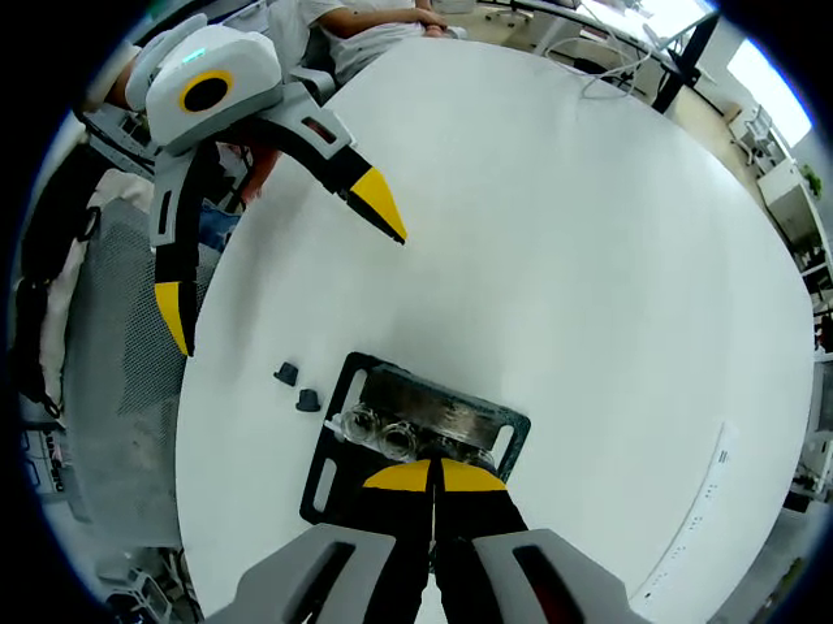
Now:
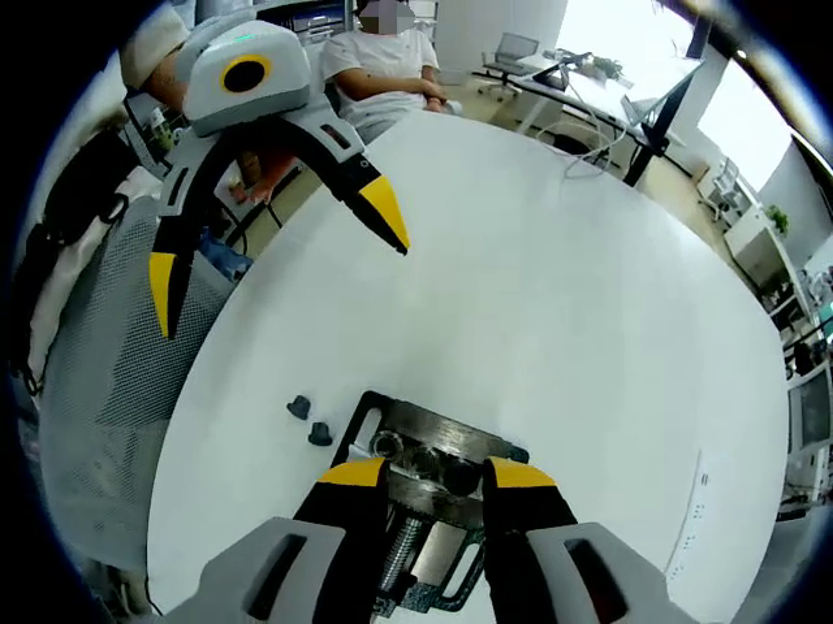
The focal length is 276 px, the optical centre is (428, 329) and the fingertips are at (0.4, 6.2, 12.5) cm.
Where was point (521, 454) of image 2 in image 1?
[521, 421]
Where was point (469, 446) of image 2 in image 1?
[453, 422]
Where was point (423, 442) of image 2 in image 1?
[403, 418]
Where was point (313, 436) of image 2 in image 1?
[301, 404]
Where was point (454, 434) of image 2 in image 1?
[440, 411]
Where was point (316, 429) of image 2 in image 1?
[304, 396]
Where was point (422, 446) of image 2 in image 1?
[401, 422]
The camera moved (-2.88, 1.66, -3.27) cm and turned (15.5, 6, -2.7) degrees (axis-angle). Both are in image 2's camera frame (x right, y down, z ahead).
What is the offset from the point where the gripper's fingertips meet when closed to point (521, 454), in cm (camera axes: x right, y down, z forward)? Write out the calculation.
In image 1: (521, 421)
Lens distortion: too large to triangulate
Depth ≈ 18.9 cm
Right of the camera ≈ 7.2 cm
Down from the camera ≈ 9.7 cm
From the fingertips = (right, down, depth) - fingertips = (7.2, 9.7, 18.9) - (0.4, 6.2, 12.5) = (6.8, 3.5, 6.4) cm
Between the fingers? no
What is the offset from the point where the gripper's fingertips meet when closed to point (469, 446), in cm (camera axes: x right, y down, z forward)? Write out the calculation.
In image 1: (453, 422)
Lens distortion: small
With the camera's turn undone = (453, 422) rotated by (-15.5, -6, 2.7) degrees = (418, 516)
Shift in y = 516 - 446 = 70 px
Pixels from centre = 516 - 329 = 187 px
Depth = (focal length × move down - pixels from centre × move ahead) / shift = (276 × 1.66 - 187 × (-3.27)) / 70 = (458.16 - (-611.49)) / 70 = 1069.65 / 70 = 15.3 cm
Right of the camera ≈ 2.4 cm
Down from the camera ≈ 7.0 cm
From the fingertips = (right, down, depth) - fingertips = (2.4, 7.0, 15.3) - (0.4, 6.2, 12.5) = (2.0, 0.8, 2.8) cm
Between the fingers? no
